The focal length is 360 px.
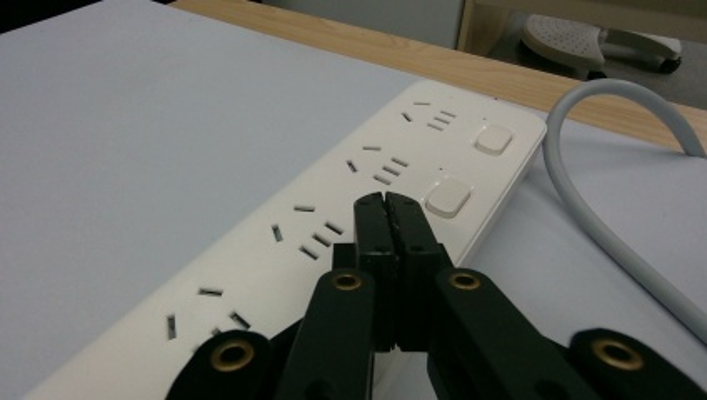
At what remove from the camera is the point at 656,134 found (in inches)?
9.28

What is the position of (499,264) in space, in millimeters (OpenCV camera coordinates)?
(59, 26, 145)

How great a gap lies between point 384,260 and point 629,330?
0.358 feet

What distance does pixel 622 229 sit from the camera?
0.511ft

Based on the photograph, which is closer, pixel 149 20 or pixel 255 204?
pixel 255 204

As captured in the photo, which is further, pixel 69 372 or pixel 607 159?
pixel 607 159

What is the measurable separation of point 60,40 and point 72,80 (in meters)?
0.088

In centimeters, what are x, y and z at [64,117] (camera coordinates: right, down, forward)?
(-18.4, -5.2, 22.9)

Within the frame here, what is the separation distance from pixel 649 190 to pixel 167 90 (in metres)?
0.288

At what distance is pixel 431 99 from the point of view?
0.577 ft

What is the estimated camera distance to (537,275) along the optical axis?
5.57 inches

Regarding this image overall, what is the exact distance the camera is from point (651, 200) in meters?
0.167

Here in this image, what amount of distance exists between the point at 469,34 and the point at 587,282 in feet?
4.299

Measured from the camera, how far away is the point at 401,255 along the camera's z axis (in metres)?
0.076

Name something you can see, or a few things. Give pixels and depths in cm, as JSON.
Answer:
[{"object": "square button", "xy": [449, 199], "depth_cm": 12.9}]

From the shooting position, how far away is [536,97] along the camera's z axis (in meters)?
0.266

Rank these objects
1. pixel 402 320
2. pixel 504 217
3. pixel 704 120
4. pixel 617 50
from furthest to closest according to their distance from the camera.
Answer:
pixel 617 50 > pixel 704 120 > pixel 504 217 > pixel 402 320

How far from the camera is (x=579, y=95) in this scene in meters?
0.163
